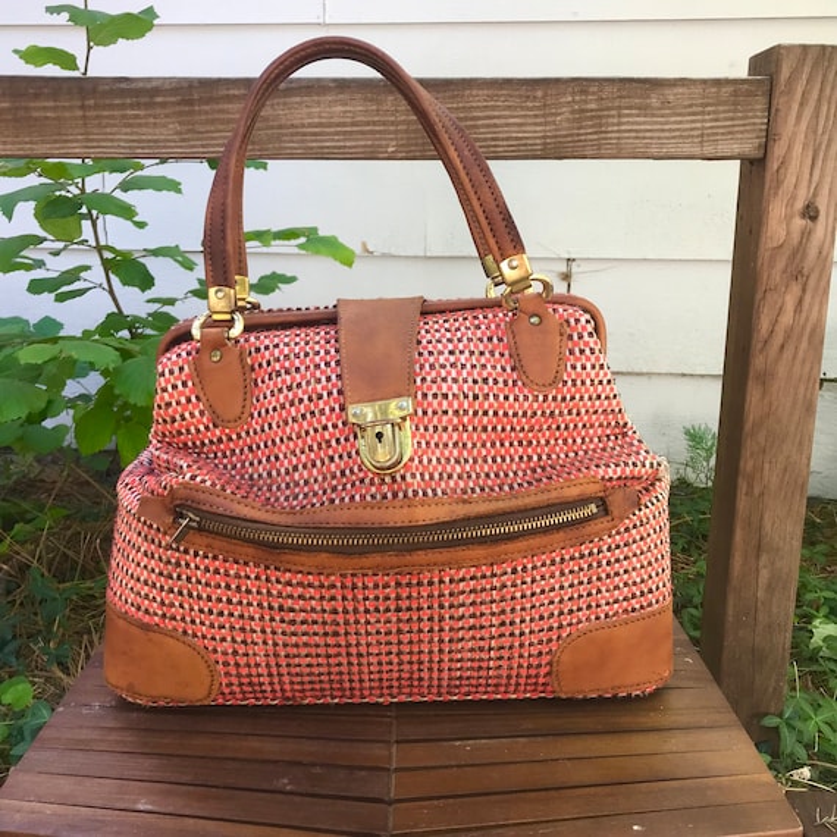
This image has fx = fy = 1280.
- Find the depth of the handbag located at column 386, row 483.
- Roughly 32.1 inches.
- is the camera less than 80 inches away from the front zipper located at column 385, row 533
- Yes.
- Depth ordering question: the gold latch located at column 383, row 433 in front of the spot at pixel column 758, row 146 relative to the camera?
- Yes.
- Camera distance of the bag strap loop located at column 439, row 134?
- Roughly 33.3 inches.
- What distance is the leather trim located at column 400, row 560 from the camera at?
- Roughly 32.0 inches.
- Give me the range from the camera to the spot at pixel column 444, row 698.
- Roughly 33.9 inches.
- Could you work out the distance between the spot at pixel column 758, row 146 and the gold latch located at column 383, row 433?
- Roughly 14.3 inches.
